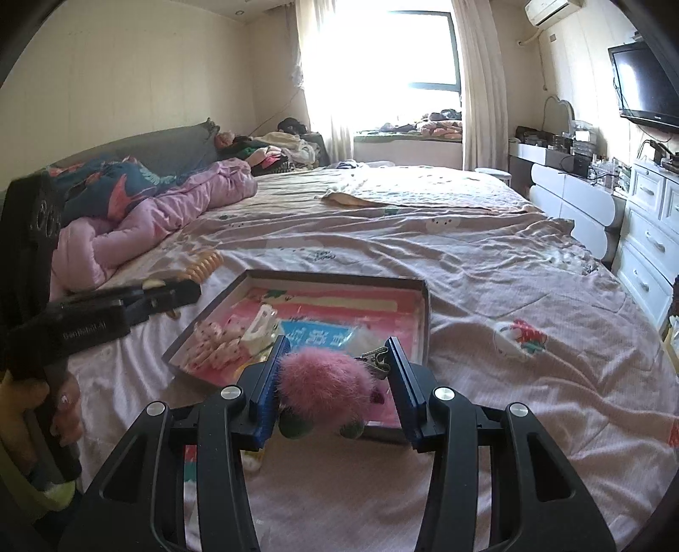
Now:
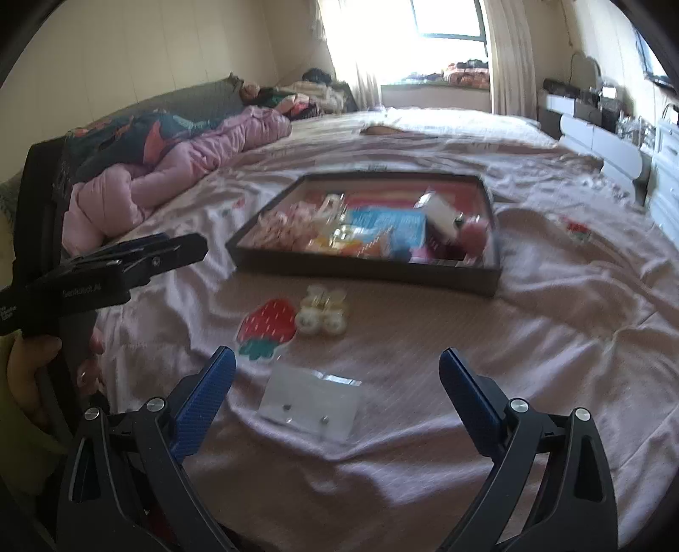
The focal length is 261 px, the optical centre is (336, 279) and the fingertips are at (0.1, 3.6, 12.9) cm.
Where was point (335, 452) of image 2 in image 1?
out of view
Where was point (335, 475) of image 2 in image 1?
out of view
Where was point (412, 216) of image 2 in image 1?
[344, 336]
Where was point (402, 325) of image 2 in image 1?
[309, 472]
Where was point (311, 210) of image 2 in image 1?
[243, 326]
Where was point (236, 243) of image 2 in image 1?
[169, 358]
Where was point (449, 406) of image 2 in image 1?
[340, 548]
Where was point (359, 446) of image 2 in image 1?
out of view
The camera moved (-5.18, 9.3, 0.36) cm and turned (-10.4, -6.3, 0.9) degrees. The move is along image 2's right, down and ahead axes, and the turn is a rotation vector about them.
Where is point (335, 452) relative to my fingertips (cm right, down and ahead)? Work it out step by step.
Match in image 1: out of view, so can't triangulate
Estimated depth ≈ 12.8 cm
Right of the camera ≈ -0.1 cm
Down from the camera ≈ 10.2 cm
From the fingertips = (right, down, depth) - fingertips = (-0.1, 10.2, 12.8) - (0.1, 3.6, 12.9) = (-0.2, 6.6, -0.1) cm
Is that point where the fingertips would close? no
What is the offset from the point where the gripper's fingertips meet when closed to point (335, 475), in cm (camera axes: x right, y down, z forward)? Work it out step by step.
Match in image 1: out of view, so can't triangulate
Estimated depth ≈ 11.7 cm
Right of the camera ≈ -0.1 cm
Down from the camera ≈ 11.1 cm
From the fingertips = (right, down, depth) - fingertips = (-0.1, 11.1, 11.7) - (0.1, 3.6, 12.9) = (-0.2, 7.5, -1.2) cm
Is that point where the fingertips would close? no
